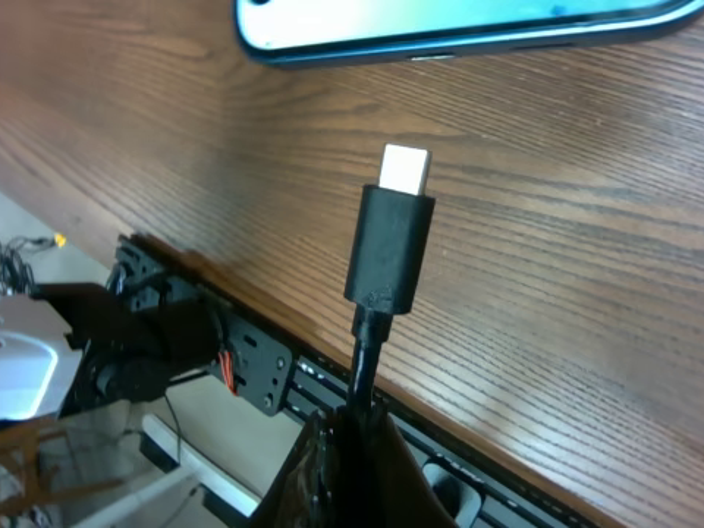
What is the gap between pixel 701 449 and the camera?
10.60 inches

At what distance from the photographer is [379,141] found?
13.87 inches

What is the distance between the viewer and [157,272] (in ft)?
1.515

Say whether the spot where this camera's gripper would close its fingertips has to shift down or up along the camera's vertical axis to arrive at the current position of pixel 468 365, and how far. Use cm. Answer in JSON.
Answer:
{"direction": "down", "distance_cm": 3.8}

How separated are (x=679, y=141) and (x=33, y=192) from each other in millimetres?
694

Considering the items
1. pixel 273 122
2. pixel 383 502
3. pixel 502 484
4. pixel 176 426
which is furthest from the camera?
pixel 176 426

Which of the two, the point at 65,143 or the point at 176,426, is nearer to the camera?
the point at 65,143

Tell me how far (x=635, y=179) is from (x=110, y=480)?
270.1 centimetres

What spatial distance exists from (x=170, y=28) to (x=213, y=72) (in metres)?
0.073

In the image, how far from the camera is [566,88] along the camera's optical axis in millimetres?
283

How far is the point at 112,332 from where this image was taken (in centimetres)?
31.3

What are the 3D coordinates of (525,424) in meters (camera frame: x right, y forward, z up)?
(0.118, 0.321, -0.109)

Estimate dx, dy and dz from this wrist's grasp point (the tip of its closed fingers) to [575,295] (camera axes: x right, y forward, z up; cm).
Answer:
(13.8, 20.0, 1.5)

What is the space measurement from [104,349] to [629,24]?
0.367 m

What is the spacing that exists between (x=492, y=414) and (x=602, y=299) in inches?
4.33

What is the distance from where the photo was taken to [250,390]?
0.416m

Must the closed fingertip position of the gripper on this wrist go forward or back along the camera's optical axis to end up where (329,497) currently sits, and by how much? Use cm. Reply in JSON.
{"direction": "back", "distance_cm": 3.3}

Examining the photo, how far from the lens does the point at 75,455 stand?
2.484m

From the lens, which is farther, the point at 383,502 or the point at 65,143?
the point at 65,143

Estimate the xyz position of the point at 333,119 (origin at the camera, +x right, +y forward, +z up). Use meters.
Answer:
(-0.014, 0.371, 0.113)

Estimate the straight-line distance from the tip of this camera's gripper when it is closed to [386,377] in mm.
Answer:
286

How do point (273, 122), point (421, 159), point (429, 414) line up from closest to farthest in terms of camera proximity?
1. point (421, 159)
2. point (429, 414)
3. point (273, 122)

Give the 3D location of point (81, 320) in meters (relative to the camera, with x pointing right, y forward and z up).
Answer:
(-0.174, 0.309, -0.036)

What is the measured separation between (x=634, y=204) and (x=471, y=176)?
3.92 inches

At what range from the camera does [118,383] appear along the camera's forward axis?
0.317 m

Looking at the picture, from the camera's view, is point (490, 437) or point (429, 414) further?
point (429, 414)

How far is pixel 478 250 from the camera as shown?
323mm
